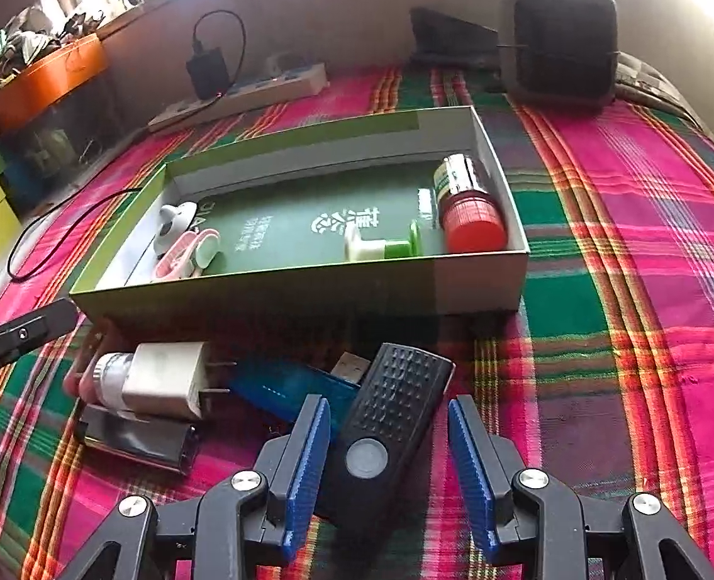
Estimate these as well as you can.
What's the depth of the spot at pixel (640, 172) in this frame? (in mm)
223 millimeters

Is the spot at pixel (270, 423) nearer the camera than the spot at pixel (539, 160), or is it the reverse?
The spot at pixel (270, 423)

Let me know the depth of the spot at pixel (606, 100). (in mm)
289 millimeters

What's farther from the viewpoint: the spot at pixel (126, 356) or the spot at pixel (548, 487)?
The spot at pixel (126, 356)

The spot at pixel (682, 264) is how far from the camera? (in mm)
158 millimeters

If you measured straight from the spot at pixel (606, 100) to the spot at pixel (270, 423) with a ruler, what would you get? (in mm)
395 millimeters

